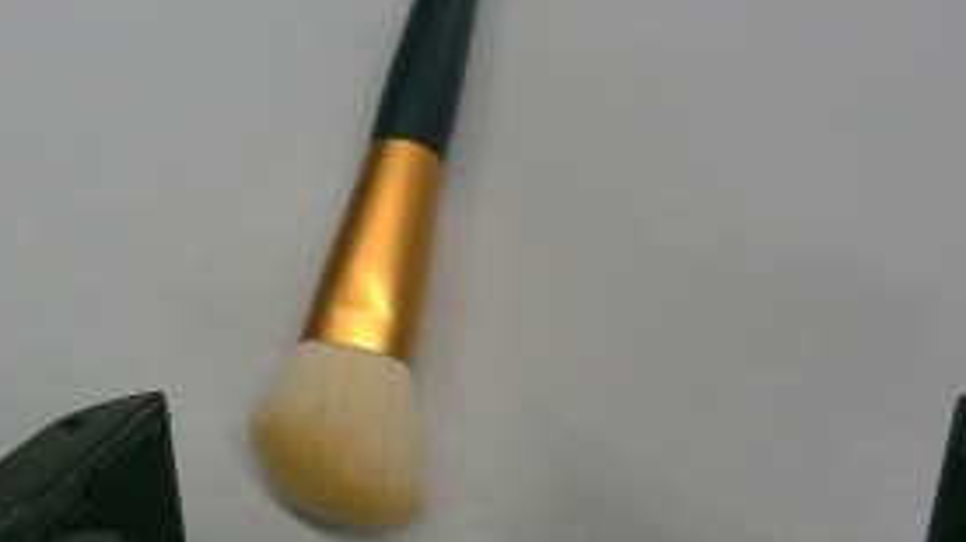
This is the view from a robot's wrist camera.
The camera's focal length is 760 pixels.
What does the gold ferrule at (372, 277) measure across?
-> 19 millimetres
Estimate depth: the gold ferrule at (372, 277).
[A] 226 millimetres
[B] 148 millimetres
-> [B] 148 millimetres
